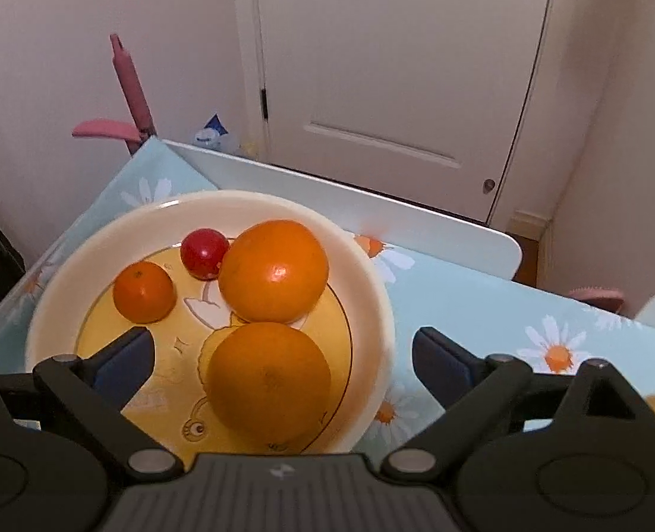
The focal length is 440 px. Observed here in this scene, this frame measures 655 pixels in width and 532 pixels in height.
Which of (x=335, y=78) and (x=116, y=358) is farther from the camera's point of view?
(x=335, y=78)

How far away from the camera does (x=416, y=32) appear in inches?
38.94

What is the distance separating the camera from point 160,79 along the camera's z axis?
92.3 centimetres

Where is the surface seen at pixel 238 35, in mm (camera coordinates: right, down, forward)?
(-248, -670, 1148)

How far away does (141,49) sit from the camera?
82.3 centimetres

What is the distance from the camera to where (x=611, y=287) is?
0.69 m

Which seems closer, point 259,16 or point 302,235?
point 302,235

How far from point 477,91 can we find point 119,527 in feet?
3.90

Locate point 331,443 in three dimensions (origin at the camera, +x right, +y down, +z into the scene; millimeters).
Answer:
(3, 80, 190)

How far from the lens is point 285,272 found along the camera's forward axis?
224 mm

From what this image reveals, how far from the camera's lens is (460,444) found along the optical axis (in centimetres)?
6.6

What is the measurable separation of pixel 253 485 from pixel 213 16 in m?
1.21

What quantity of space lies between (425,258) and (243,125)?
1210 mm

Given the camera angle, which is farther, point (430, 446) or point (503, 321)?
point (503, 321)

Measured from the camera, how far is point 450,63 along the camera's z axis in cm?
101.8

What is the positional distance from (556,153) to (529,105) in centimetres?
16.6

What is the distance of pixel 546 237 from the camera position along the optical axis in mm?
1247

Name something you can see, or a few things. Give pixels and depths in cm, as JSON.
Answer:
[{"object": "cherry tomato", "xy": [204, 252], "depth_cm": 25.9}, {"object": "small tangerine", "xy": [144, 292], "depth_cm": 23.4}, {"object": "large orange", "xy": [274, 271], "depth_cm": 22.4}, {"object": "daisy-print tablecloth", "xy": [482, 314], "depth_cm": 26.9}]
